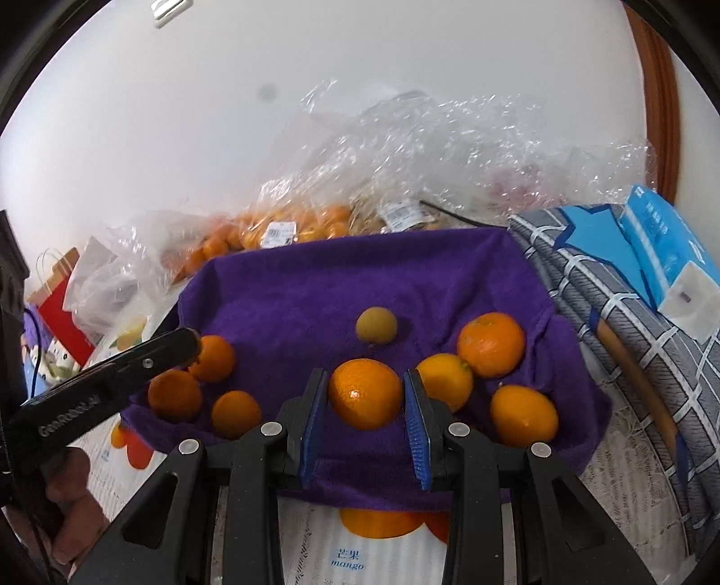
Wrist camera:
Q1. In this picture, how far from the camera is the spot at pixel (165, 218)? Roughly is fine.
A1. 11 in

Q2. Is the distance from the camera to the spot at pixel (364, 73) smaller than the distance from the camera to the spot at pixel (524, 442)?
A2. No

Q3. What's the 3D distance the spot at pixel (524, 442) to the spot at pixel (524, 215)? Roughly is fine.
A3. 7 in

Q4. how far away is the spot at pixel (537, 176) from the camera in this shot
Roughly is fine.
A4. 11 in

Q5. Are the camera and the spot at pixel (160, 300) separated by more than 21 in?
A5. No

Q6. How far is the spot at pixel (245, 142) from me, looking through this camera? Roughly is fine.
A6. 14 in

